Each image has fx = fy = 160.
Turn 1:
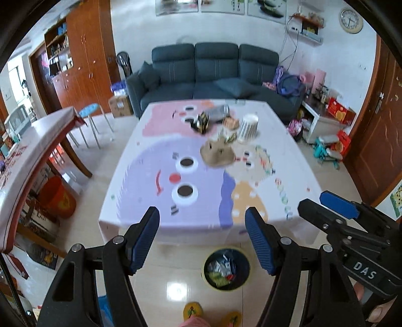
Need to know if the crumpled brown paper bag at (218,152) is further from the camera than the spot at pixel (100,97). No
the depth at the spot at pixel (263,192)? Depth: 37.4 centimetres.
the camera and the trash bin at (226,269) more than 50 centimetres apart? Yes
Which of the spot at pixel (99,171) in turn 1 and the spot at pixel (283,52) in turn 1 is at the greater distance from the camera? the spot at pixel (283,52) in turn 1
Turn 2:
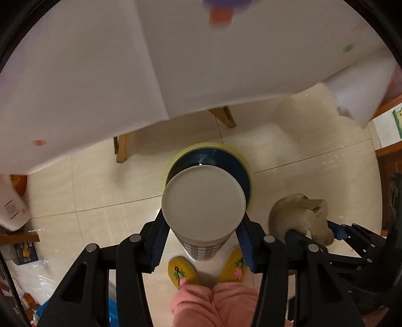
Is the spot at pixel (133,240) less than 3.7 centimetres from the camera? No
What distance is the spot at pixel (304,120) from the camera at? It's 64.9 centimetres away.
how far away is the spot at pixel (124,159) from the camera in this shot 58.5 centimetres from the camera.
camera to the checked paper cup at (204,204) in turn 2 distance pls Roughly 9.4 centimetres from the viewpoint.
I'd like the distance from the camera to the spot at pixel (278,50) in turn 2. About 8.1 centimetres from the camera.
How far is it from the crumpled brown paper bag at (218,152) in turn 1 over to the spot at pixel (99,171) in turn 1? Straight line: 136.3 centimetres.
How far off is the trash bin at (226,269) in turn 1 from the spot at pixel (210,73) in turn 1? Around 201.7 centimetres, point to point.
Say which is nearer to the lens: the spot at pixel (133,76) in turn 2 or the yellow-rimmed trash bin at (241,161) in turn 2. It's the spot at pixel (133,76) in turn 2.
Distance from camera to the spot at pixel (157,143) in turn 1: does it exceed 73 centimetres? No
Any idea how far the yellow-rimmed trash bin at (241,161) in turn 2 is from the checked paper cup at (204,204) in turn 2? About 29.7 centimetres, straight-line.
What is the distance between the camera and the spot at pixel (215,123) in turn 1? I'd estimate 58.8 centimetres.
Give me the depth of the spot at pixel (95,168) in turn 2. Roughly 59.4 centimetres.
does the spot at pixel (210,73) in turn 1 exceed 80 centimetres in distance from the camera Yes
